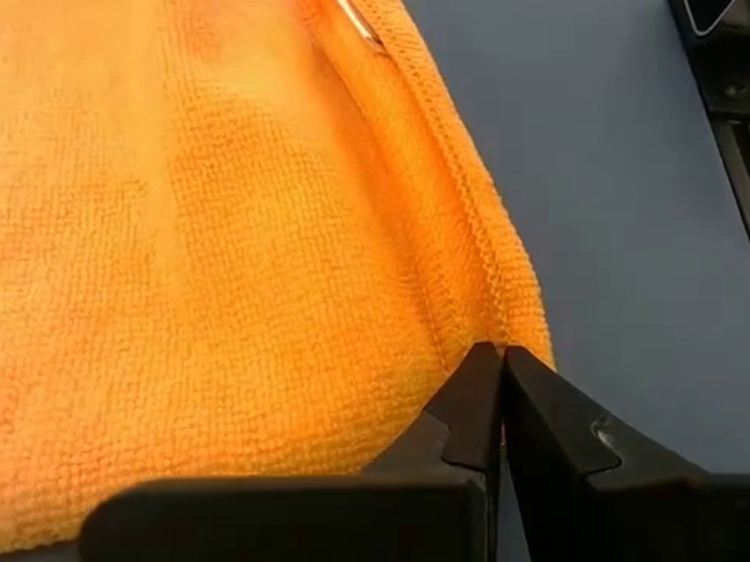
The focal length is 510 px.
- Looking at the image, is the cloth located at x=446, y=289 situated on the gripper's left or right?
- left
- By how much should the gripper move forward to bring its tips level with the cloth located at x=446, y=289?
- about 0.8 centimeters
